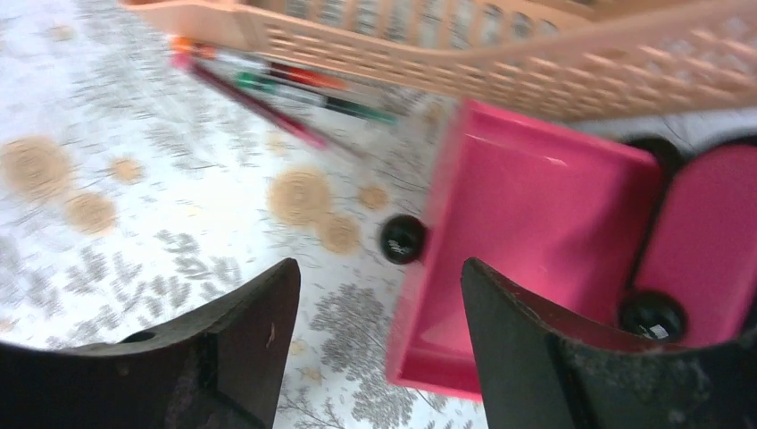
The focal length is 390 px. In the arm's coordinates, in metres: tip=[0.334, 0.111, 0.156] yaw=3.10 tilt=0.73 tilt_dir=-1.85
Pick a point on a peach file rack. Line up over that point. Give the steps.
Peach file rack: at (639, 57)
Spot straight below the gripper: (341, 210)
Gap right in the image ≈ 0.106 m
Gap up in the image ≈ 0.080 m
Image right, in the arm's axes = (cos(yaw), sin(yaw)) = (cos(3.10), sin(3.10)) = (-0.999, 0.042)
Image up, in the arm's axes = (-sin(yaw), cos(yaw)) = (-0.042, -0.999)
Move = gap right × image right + gap up × image up = 0.106 × (-0.999, 0.042) + 0.080 × (-0.042, -0.999) = (-0.109, -0.075) m
New position = tip + move = (0.334, 0.111) + (-0.109, -0.075) = (0.225, 0.036) m
Distance to move = √((-0.109)² + (-0.075)²) = 0.132 m
Lined up to begin with (within 0.02 m)? 0.132 ≥ 0.02, so no
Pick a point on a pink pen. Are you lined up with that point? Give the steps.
Pink pen: at (182, 62)
Spot straight below the gripper: (341, 210)
Gap right in the image ≈ -0.104 m
Gap up in the image ≈ 0.105 m
Image right, in the arm's axes = (cos(yaw), sin(yaw)) = (cos(3.10), sin(3.10)) = (-0.999, 0.042)
Image up, in the arm's axes = (-sin(yaw), cos(yaw)) = (-0.042, -0.999)
Move = gap right × image right + gap up × image up = -0.104 × (-0.999, 0.042) + 0.105 × (-0.042, -0.999) = (0.099, -0.109) m
New position = tip + move = (0.334, 0.111) + (0.099, -0.109) = (0.433, 0.002) m
Distance to move = √(0.099² + (-0.109)²) = 0.147 m
Lined up (within 0.02 m)? 0.147 ≥ 0.02, so no
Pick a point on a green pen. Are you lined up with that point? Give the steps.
Green pen: at (251, 80)
Spot straight below the gripper: (341, 210)
Gap right in the image ≈ -0.061 m
Gap up in the image ≈ 0.094 m
Image right, in the arm's axes = (cos(yaw), sin(yaw)) = (cos(3.10), sin(3.10)) = (-0.999, 0.042)
Image up, in the arm's axes = (-sin(yaw), cos(yaw)) = (-0.042, -0.999)
Move = gap right × image right + gap up × image up = -0.061 × (-0.999, 0.042) + 0.094 × (-0.042, -0.999) = (0.057, -0.096) m
New position = tip + move = (0.334, 0.111) + (0.057, -0.096) = (0.391, 0.015) m
Distance to move = √(0.057² + (-0.096)²) = 0.112 m
Lined up (within 0.02 m)? 0.112 ≥ 0.02, so no
